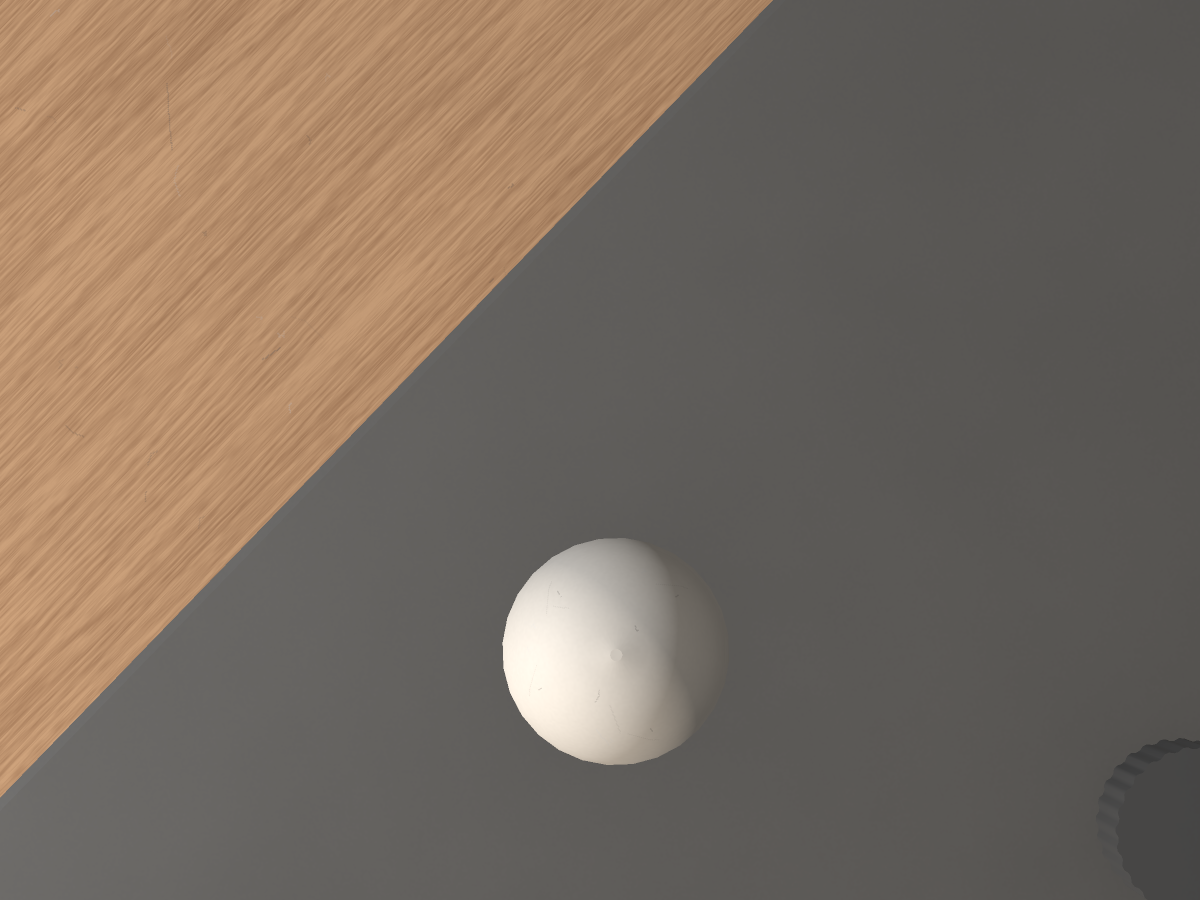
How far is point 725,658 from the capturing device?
0.576 m

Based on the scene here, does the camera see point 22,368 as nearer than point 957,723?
No

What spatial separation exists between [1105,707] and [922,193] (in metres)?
0.107

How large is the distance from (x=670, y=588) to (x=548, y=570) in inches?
0.93

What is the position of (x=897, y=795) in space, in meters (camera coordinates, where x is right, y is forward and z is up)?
(0.058, 0.603, -0.068)

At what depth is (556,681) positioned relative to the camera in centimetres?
56.4

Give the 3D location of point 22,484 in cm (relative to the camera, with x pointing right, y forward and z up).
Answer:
(-26.0, 139.0, -1.6)

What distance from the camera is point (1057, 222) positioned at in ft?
1.988

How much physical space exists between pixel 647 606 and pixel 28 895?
13.9 centimetres

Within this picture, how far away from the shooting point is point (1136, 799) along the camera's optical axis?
1.900 ft

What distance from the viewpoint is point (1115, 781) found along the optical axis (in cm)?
59.6

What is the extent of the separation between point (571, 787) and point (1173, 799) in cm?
11.6

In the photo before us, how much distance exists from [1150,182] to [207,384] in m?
0.836

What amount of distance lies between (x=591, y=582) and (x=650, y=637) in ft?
0.050

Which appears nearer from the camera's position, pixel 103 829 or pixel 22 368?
pixel 103 829

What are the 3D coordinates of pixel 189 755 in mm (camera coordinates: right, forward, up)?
(-80, 603, -60)

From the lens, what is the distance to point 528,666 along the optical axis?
568 mm

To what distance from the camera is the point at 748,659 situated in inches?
23.76

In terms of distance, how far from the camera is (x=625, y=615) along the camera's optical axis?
56.2 cm

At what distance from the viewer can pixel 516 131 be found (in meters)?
1.395
